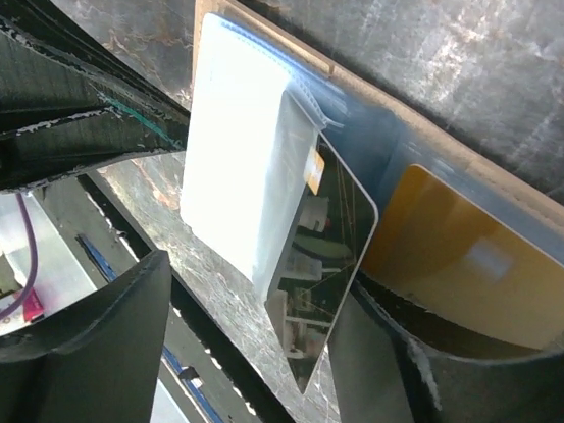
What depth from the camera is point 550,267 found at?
96 millimetres

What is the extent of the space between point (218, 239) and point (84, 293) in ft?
1.040

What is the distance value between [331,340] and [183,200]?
0.320 ft

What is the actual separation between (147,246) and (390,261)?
0.197 metres

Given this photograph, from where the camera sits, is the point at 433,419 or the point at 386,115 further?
the point at 386,115

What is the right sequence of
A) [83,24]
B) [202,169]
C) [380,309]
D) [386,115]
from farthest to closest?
[83,24] > [202,169] > [386,115] > [380,309]

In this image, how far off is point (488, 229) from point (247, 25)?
92 mm

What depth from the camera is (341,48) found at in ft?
0.394

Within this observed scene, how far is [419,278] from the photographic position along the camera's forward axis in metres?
0.120

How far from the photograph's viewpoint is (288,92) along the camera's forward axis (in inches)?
5.09

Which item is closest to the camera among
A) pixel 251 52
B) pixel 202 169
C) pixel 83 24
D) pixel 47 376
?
pixel 47 376

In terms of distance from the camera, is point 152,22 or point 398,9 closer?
point 398,9

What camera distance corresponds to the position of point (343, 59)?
12.1 cm

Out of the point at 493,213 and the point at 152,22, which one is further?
the point at 152,22

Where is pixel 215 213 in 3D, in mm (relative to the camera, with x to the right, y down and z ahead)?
(-28, 1, 182)

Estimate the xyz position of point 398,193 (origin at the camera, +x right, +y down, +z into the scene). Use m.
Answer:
(0.030, -0.005, 0.116)

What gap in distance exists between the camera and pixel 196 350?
0.940 feet

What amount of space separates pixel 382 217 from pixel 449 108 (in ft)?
0.107

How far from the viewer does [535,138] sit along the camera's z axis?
9.6 cm

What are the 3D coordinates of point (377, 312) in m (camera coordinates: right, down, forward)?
(0.019, 0.021, 0.092)

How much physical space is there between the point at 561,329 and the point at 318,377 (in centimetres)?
11.6

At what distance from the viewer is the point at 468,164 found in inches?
4.13

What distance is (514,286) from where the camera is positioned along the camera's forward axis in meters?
0.102
